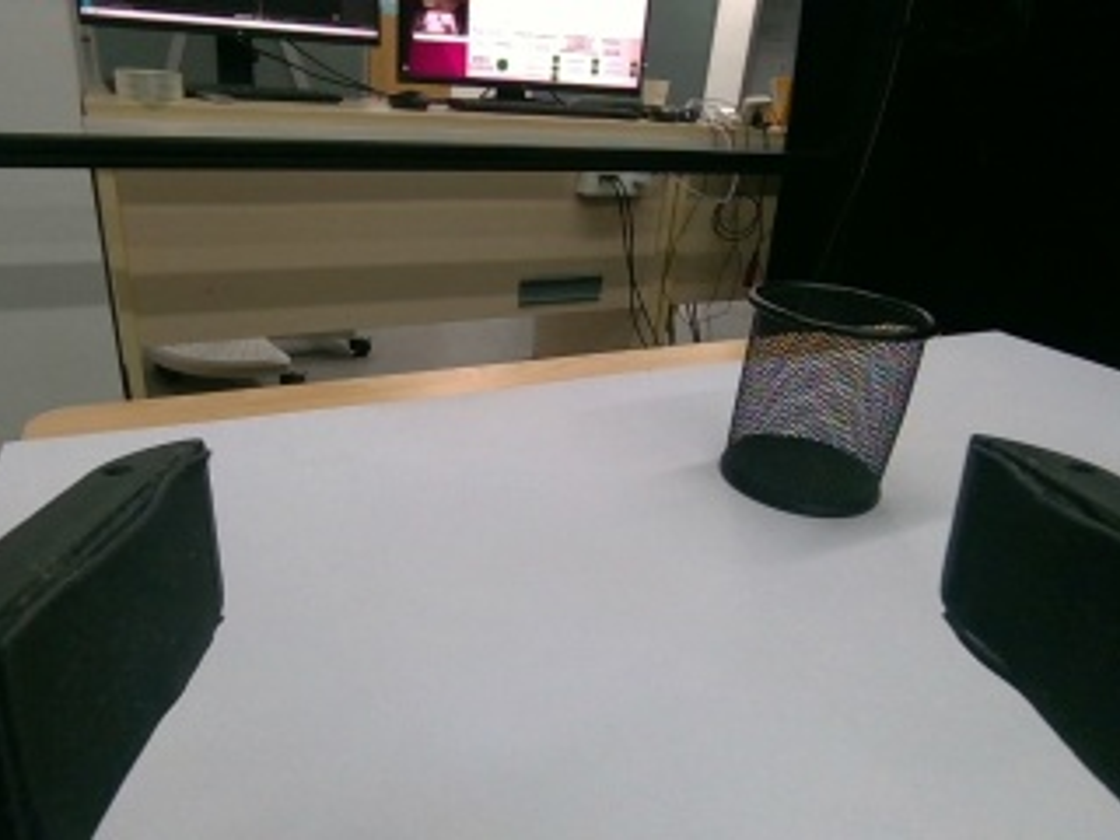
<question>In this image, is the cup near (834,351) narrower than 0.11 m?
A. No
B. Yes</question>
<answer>B</answer>
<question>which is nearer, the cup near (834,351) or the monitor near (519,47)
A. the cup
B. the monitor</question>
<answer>A</answer>
